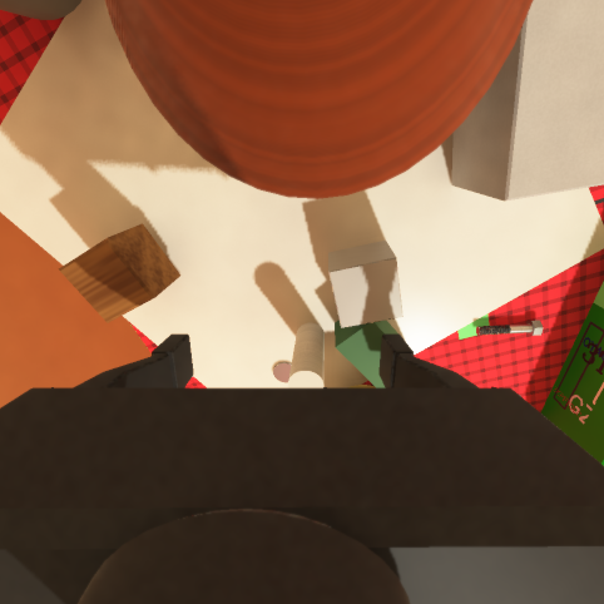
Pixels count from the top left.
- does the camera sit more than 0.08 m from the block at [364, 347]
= yes
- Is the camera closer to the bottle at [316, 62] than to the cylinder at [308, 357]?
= yes
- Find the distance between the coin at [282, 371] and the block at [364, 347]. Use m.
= 0.073
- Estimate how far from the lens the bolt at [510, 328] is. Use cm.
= 19.6
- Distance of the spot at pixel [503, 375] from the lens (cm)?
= 22.0
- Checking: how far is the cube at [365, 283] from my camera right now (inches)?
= 6.4
